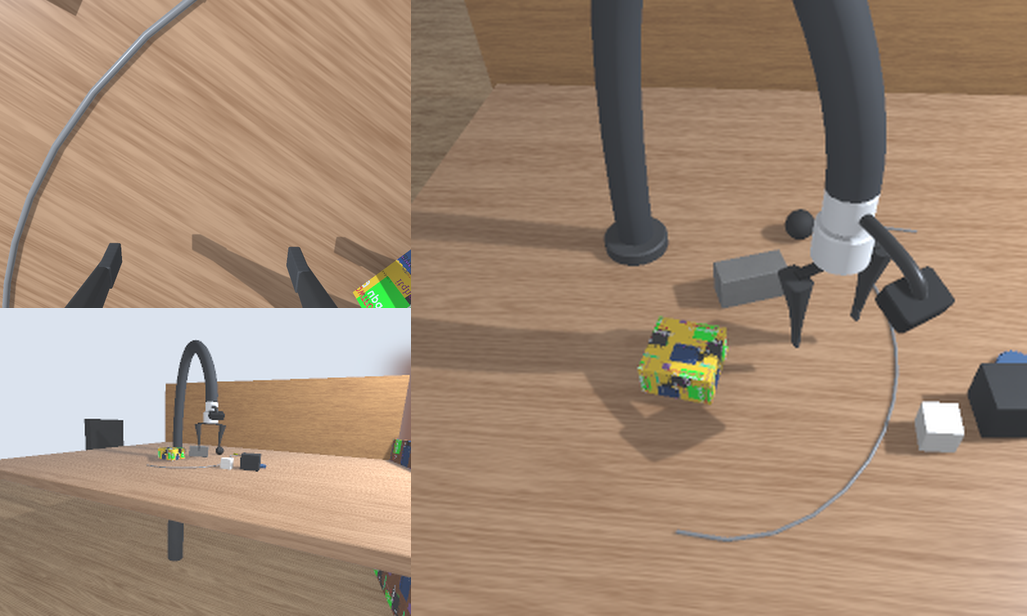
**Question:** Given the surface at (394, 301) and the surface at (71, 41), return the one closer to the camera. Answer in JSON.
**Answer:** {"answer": "surface at (71, 41)"}

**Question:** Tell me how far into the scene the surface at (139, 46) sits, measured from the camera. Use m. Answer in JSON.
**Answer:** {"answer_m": 0.163}

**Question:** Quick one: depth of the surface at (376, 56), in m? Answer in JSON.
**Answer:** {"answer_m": 0.169}

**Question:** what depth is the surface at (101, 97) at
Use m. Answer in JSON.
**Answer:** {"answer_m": 0.175}

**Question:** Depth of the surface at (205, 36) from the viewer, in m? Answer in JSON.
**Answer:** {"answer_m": 0.165}

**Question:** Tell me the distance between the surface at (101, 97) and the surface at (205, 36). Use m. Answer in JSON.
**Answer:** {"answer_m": 0.062}

